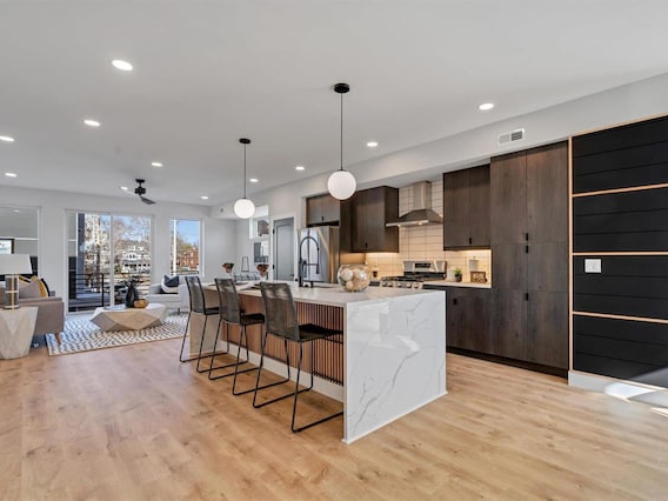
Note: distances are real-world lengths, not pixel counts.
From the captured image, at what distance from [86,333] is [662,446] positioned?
7.26 meters

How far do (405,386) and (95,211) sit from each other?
8290mm

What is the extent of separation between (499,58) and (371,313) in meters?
2.13

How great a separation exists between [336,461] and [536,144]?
3.45 metres

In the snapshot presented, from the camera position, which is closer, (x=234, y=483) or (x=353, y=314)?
(x=234, y=483)

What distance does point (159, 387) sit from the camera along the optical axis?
3473mm

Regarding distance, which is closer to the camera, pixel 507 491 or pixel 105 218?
pixel 507 491

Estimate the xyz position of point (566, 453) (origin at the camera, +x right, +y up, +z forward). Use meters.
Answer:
(1.44, -1.26, 2.17)

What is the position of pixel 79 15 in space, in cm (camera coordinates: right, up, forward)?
(-154, 142, 225)

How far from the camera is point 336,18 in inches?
88.4

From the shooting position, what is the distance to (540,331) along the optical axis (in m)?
3.65

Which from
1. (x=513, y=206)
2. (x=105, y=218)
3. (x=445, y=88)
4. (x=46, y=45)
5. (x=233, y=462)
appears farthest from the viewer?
(x=105, y=218)

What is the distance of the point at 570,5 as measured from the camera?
2.10m

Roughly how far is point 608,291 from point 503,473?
2.10 metres

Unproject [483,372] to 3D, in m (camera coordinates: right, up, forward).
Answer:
(1.62, -1.31, 3.80)

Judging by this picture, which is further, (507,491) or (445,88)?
(445,88)

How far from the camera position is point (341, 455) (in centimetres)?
221

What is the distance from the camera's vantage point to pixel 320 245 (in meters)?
6.15

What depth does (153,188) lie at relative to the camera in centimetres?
762

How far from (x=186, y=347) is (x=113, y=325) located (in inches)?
75.1

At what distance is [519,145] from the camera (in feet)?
12.3

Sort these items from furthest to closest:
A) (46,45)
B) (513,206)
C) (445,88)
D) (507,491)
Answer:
1. (513,206)
2. (445,88)
3. (46,45)
4. (507,491)

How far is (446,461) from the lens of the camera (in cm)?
212
